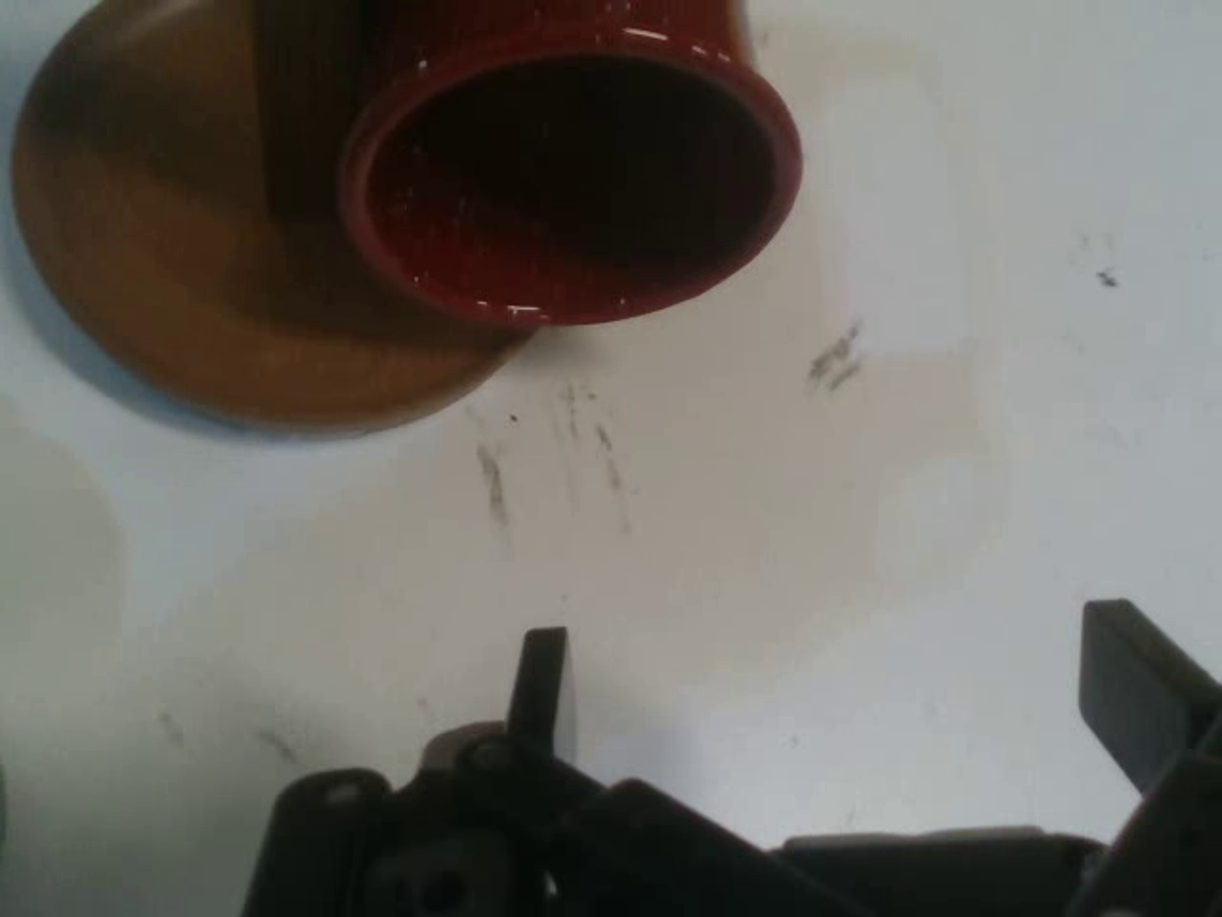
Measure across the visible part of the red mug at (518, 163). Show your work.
Actual span ≈ 9.2 cm
Edge pixels: (342, 163), (800, 163)
Span in pixels = 800 - 342 = 458 px
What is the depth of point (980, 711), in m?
0.311
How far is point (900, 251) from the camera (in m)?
0.355
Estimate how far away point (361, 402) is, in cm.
29.5
